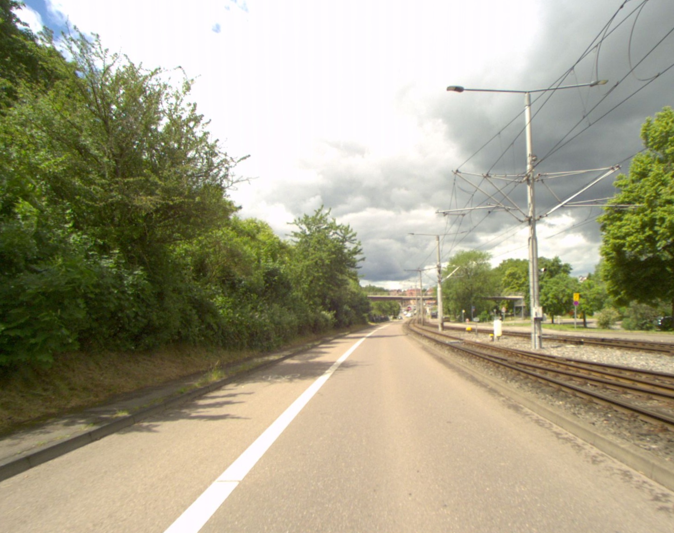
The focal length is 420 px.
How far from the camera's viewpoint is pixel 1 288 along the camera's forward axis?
23.0ft

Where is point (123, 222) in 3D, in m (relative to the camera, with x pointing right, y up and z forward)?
(-5.25, 1.00, 11.32)

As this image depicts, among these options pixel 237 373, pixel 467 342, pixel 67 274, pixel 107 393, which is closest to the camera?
pixel 67 274

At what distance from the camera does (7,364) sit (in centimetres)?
720

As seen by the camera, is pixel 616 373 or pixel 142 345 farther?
pixel 142 345

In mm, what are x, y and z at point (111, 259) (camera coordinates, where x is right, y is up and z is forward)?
(-5781, 99, 11646)

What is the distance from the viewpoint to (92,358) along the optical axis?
10233 millimetres

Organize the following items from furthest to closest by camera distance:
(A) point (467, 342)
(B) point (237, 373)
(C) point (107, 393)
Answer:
(A) point (467, 342), (B) point (237, 373), (C) point (107, 393)

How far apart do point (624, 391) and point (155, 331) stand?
1138 centimetres

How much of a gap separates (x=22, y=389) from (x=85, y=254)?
371cm

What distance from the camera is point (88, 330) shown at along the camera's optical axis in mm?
9701

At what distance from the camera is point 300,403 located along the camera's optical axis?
8511mm

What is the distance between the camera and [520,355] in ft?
47.6

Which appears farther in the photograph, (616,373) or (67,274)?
(616,373)

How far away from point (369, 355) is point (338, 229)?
65.2ft

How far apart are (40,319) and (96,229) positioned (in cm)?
513

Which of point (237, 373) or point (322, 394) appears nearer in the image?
point (322, 394)

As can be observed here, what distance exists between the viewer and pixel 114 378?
10.0 meters

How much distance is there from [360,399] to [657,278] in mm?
26731

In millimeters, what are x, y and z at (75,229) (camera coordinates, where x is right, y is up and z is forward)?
(-6408, 808, 11324)

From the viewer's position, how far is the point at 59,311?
9.39 m

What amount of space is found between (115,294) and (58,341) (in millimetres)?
2848

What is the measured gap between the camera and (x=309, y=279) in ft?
116
